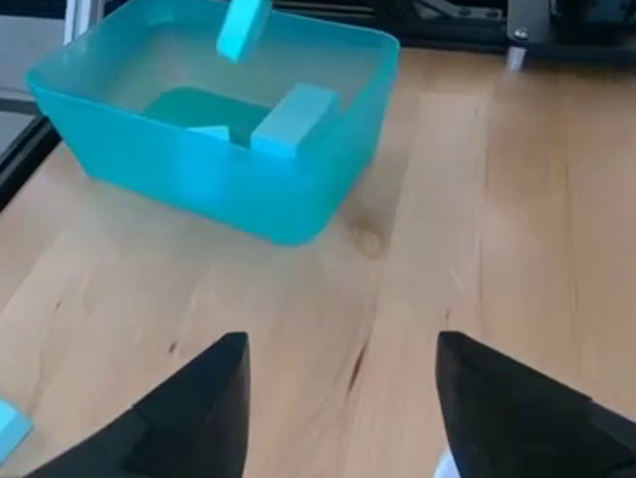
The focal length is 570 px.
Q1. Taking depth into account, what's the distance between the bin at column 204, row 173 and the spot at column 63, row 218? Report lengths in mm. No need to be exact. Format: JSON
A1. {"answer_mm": 106}

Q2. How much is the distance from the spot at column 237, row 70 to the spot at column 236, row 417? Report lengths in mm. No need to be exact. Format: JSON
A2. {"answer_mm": 326}

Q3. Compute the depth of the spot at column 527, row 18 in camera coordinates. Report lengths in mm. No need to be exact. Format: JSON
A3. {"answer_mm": 425}

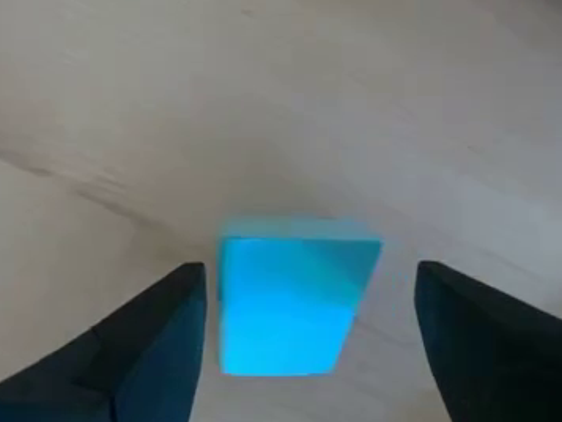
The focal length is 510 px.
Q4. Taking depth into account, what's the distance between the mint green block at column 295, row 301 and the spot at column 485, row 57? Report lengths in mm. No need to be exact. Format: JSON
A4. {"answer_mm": 73}

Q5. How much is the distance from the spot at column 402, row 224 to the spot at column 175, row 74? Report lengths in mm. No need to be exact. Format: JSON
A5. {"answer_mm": 64}

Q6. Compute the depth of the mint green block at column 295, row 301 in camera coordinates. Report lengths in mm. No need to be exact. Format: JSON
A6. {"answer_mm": 104}

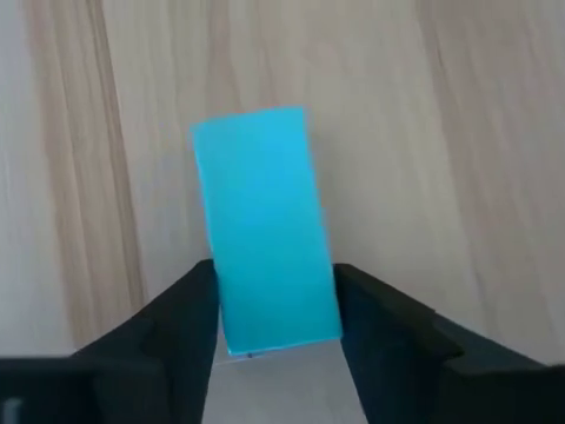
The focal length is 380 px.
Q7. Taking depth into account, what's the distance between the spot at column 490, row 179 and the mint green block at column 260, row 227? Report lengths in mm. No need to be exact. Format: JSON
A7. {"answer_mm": 67}

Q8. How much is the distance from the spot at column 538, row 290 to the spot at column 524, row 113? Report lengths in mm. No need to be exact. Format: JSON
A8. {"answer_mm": 49}

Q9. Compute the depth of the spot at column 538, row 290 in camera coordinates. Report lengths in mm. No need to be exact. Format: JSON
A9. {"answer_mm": 109}

